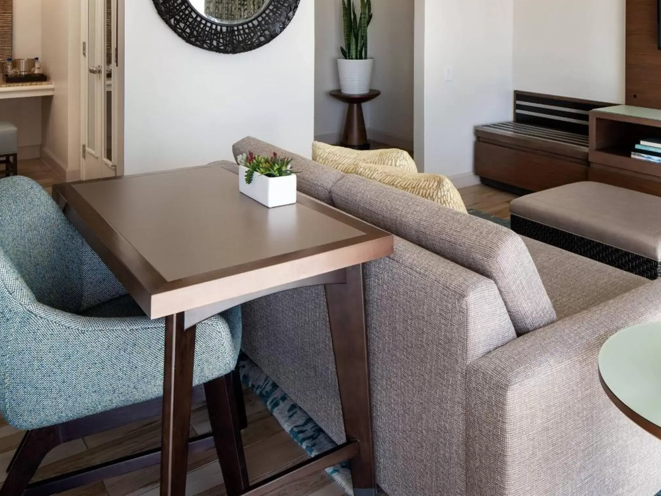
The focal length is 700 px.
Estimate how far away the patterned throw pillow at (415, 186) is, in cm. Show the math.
Opposite edges: (349, 171), (466, 212)
Physical size ~ 37.3 cm
Apparent size = sqrt((466 - 349)**2 + (212 - 171)**2) = 124 px
Depth = focal length * physical size / apparent size = 700 * 37.3 / 124 = 210.6 cm
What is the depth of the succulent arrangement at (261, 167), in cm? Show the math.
Opposite edges: (244, 171), (291, 161)
Physical size ~ 13.3 cm
Apparent size = sqrt((291 - 244)**2 + (171 - 161)**2) = 48 px
Depth = focal length * physical size / apparent size = 700 * 13.3 / 48 = 194.0 cm
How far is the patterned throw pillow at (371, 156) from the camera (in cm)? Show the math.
Opposite edges: (312, 156), (415, 164)
Physical size ~ 37.1 cm
Apparent size = sqrt((415 - 312)**2 + (164 - 156)**2) = 103 px
Depth = focal length * physical size / apparent size = 700 * 37.1 / 103 = 252.1 cm
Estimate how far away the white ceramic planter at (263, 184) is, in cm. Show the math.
Opposite edges: (238, 183), (296, 193)
Physical size ~ 16.3 cm
Apparent size = sqrt((296 - 238)**2 + (193 - 183)**2) = 59 px
Depth = focal length * physical size / apparent size = 700 * 16.3 / 59 = 193.4 cm
